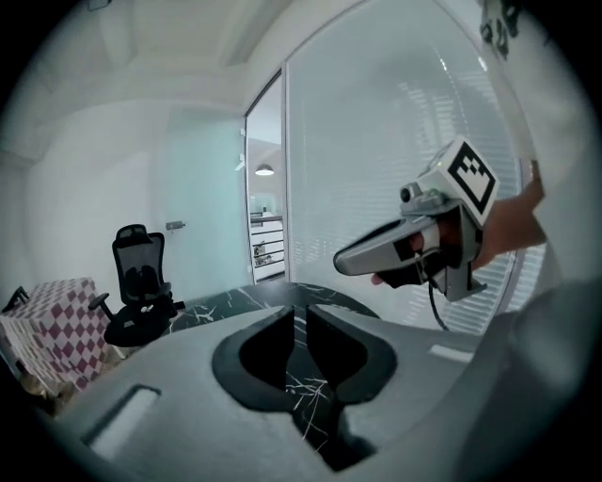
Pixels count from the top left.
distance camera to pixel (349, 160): 58.4 cm
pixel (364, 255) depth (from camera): 12.8 cm
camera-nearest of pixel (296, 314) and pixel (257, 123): pixel (296, 314)
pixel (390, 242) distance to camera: 11.4 cm
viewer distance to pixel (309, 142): 74.1 cm
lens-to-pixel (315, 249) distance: 83.2 cm
